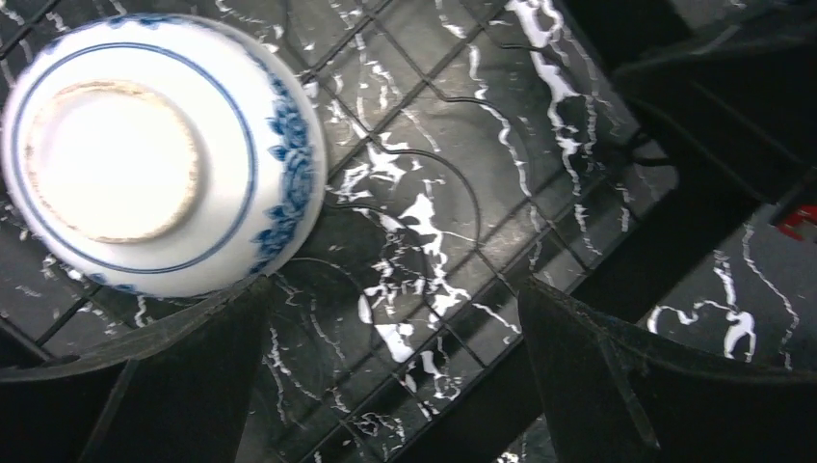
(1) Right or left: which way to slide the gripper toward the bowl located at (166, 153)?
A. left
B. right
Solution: A. left
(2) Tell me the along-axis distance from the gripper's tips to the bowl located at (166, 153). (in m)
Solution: 0.018 meters
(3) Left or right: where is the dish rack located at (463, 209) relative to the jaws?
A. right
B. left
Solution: A. right
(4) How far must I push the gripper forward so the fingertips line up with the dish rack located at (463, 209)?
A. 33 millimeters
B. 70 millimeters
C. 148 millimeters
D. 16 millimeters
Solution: B. 70 millimeters
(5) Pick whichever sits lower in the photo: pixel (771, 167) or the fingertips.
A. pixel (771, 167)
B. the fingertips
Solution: B. the fingertips
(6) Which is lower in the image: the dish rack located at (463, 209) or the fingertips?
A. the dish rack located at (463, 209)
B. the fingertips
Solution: B. the fingertips
